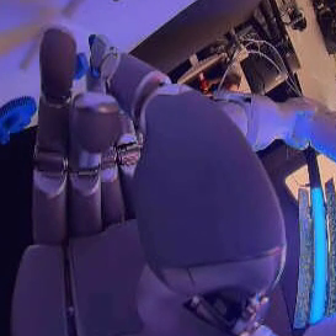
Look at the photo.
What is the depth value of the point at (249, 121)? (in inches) 12.5 inches
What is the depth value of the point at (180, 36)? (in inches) 12.2 inches
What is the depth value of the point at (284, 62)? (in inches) 19.0 inches
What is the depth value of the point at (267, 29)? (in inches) 18.2 inches
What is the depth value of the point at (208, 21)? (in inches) 12.4 inches
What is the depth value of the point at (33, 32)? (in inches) 3.2 inches
